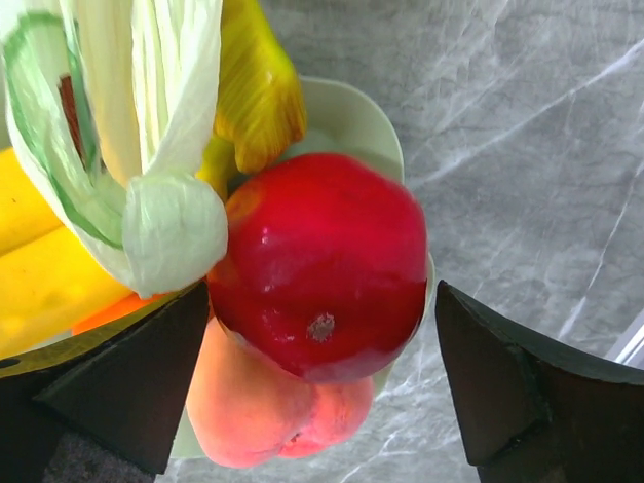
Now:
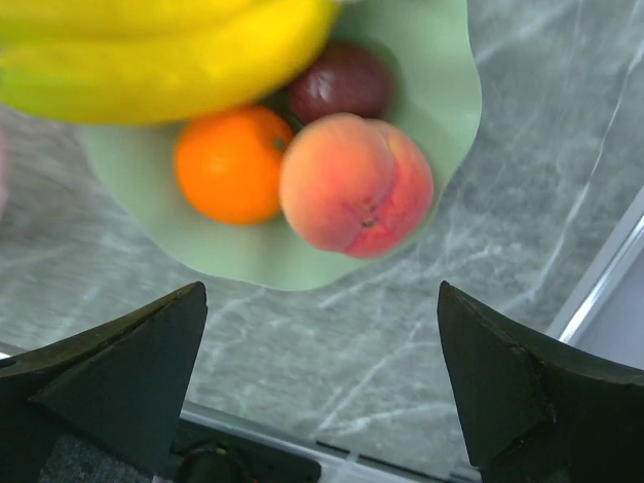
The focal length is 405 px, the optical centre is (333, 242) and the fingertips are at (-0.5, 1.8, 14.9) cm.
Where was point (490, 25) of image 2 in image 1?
[456, 133]
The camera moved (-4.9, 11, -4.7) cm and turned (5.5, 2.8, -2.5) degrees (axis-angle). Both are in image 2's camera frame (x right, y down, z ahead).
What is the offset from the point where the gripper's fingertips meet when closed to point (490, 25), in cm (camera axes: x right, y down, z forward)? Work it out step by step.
Same point in image 1: (456, 133)
Lens distortion: small
Corrected for the turn = (456, 133) rotated by (-5.5, -2.8, 2.5) degrees = (436, 180)
Shift in y = 180 - 25 = 155 px
Pixels from centre = 180 - 242 = -62 px
Depth = (focal length · move down - pixels from centre · move ahead) / shift = (405 · 11 - (-62) · (-4.7)) / 155 = (4455 - 291.4) / 155 = 4163.6 / 155 = 26.9 cm
Right of the camera ≈ 10.6 cm
Down from the camera ≈ -14.6 cm
From the fingertips = (right, down, depth) - fingertips = (10.6, -14.6, 26.9) - (-0.5, 1.8, 14.9) = (11.1, -16.4, 12.0) cm
Would closing now pinch that exact spot? no
